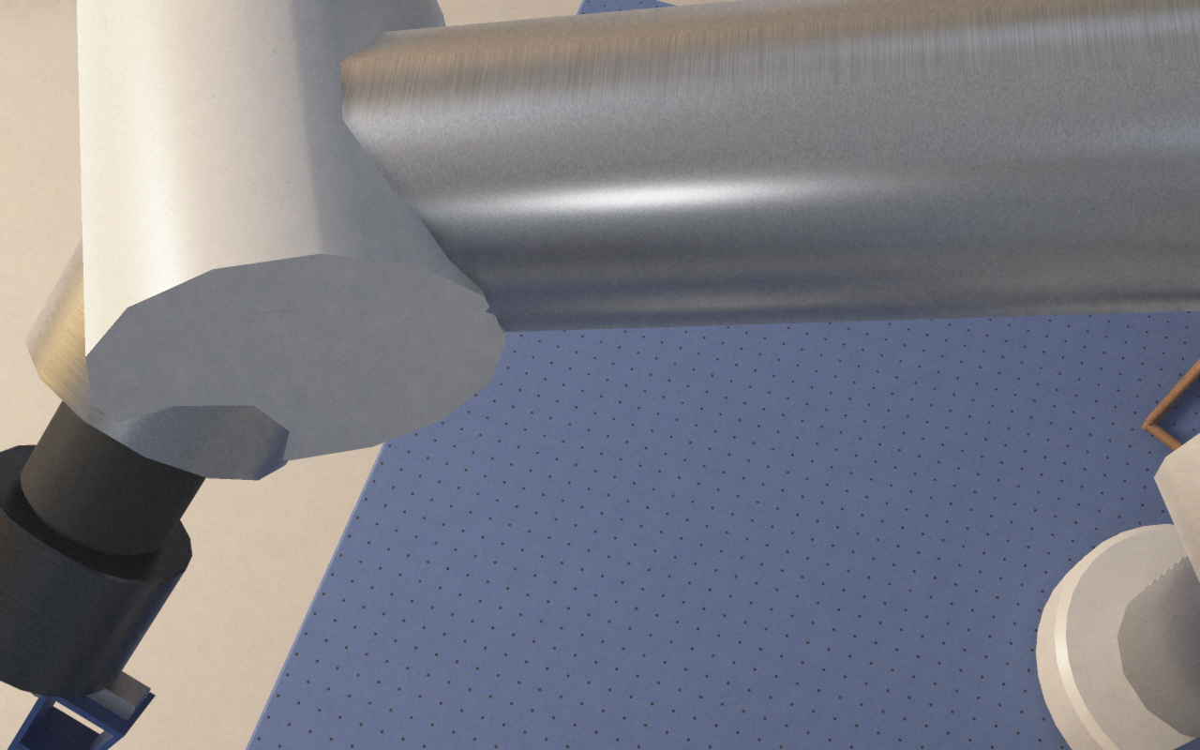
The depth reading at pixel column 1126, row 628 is 0.61 m.
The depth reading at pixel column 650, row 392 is 0.71 m.
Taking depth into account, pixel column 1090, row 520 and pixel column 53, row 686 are 0.52 m apart.
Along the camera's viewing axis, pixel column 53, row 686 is 0.38 m out.
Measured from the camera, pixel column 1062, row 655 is 0.62 m away.
